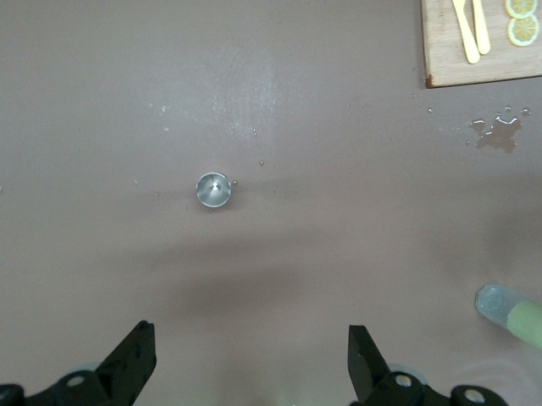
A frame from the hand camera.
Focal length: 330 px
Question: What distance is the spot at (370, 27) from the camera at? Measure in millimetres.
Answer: 567 mm.

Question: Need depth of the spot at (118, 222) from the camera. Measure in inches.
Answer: 21.9 in.

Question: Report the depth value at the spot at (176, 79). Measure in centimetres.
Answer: 53.8 cm.

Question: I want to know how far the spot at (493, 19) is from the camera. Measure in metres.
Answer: 0.573 m.

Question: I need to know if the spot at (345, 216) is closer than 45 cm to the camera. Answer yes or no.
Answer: No.

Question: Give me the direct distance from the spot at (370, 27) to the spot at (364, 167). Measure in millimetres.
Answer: 242 mm.

